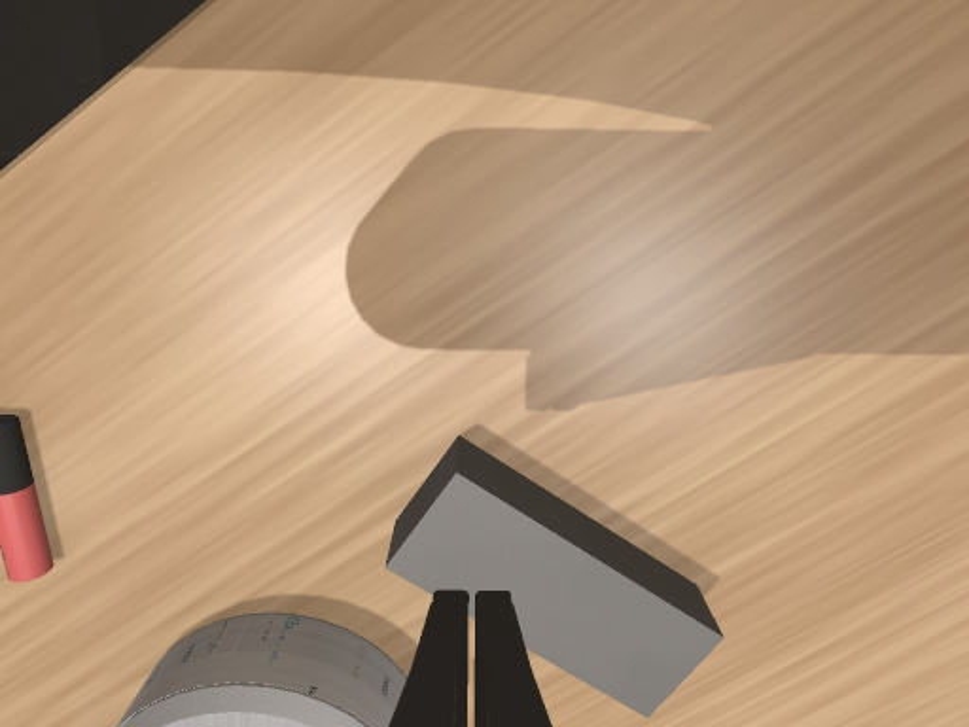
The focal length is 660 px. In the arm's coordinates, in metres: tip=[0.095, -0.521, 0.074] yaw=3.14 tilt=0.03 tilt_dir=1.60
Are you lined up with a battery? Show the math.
Battery: pixel (19, 508)
Going straight down, the gripper lands at: (473, 428)
Gap right in the image ≈ -0.117 m
Gap up in the image ≈ -0.020 m
Image right, in the arm's axes = (cos(yaw), sin(yaw)) = (cos(3.14), sin(3.14)) = (-1.000, 0.002)
Image up, in the arm's axes = (-sin(yaw), cos(yaw)) = (-0.002, -1.000)
Move = gap right * image right + gap up * image up = -0.117 * (-1.000, 0.002) + (-0.020) * (-0.002, -1.000) = (0.117, 0.020) m
Goal = tip + move = (0.095, -0.521) + (0.117, 0.020) = (0.212, -0.501) m
Length of the move = sqrt(0.117^2 + 0.020^2) = 0.119 m
Lined up (within 0.02 m)? 0.119 >= 0.02, so no
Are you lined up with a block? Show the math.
Block: pixel (555, 578)
Going straight down, the gripper lands at: (473, 428)
Gap right in the image ≈ 0.020 m
Gap up in the image ≈ -0.031 m
Image right, in the arm's axes = (cos(yaw), sin(yaw)) = (cos(3.14), sin(3.14)) = (-1.000, 0.002)
Image up, in the arm's axes = (-sin(yaw), cos(yaw)) = (-0.002, -1.000)
Move = gap right * image right + gap up * image up = 0.020 * (-1.000, 0.002) + (-0.031) * (-0.002, -1.000) = (-0.020, 0.031) m
Goal = tip + move = (0.095, -0.521) + (-0.020, 0.031) = (0.075, -0.490) m
Length of the move = sqrt((-0.020)^2 + 0.031^2) = 0.037 m
Lined up (within 0.02 m)? 0.037 >= 0.02, so no
